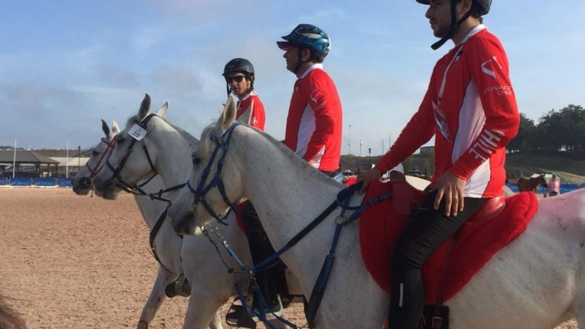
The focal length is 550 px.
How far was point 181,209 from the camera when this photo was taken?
4.01 metres

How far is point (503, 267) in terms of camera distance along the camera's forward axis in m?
3.12

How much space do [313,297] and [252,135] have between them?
1256 millimetres

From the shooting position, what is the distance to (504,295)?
122 inches

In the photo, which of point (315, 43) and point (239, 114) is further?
point (239, 114)

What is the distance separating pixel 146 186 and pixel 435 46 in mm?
4149

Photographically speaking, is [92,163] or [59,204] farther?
[59,204]

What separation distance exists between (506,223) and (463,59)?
103 cm

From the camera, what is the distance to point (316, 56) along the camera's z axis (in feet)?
17.6

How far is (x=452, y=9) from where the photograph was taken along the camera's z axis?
3.49m

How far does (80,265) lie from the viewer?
504 inches

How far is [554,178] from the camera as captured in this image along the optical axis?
26.9 meters

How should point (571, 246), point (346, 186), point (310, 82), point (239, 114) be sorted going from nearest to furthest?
point (571, 246) < point (346, 186) < point (310, 82) < point (239, 114)

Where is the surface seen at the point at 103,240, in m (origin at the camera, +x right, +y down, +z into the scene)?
(-5.73, 2.32, 16.87)

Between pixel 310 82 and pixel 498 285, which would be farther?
pixel 310 82

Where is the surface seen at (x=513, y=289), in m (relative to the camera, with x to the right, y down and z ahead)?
(1.26, 0.71, 3.10)

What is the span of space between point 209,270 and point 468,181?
2639 millimetres

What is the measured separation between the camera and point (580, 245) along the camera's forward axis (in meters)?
3.09

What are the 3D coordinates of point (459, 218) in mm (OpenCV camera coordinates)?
(986, 321, 3215)

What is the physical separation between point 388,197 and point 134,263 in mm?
10822

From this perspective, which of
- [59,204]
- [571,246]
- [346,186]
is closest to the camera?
[571,246]

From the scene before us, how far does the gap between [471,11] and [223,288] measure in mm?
3113

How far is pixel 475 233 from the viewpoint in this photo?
321 cm
